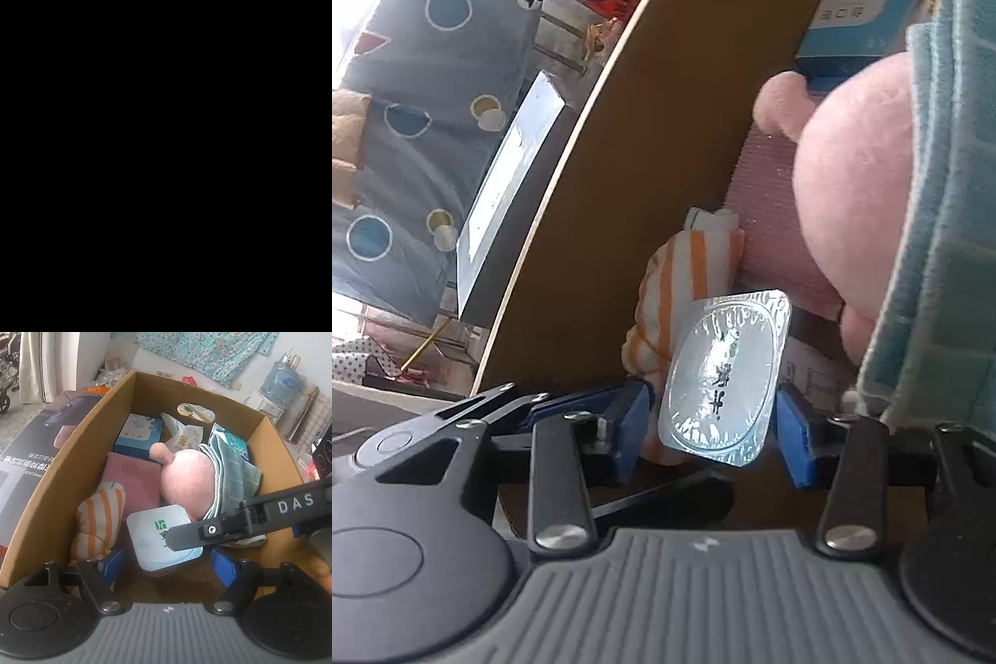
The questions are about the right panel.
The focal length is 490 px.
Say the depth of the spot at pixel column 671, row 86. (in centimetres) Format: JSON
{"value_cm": 24.1}
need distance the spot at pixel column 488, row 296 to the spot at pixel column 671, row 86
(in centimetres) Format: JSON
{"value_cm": 94.1}
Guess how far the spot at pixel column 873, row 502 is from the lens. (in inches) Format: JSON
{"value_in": 2.6}
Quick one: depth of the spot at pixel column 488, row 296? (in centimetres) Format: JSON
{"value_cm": 108.7}
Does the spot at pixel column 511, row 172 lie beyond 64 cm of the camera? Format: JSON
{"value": true}
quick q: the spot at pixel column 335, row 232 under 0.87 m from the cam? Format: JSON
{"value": false}
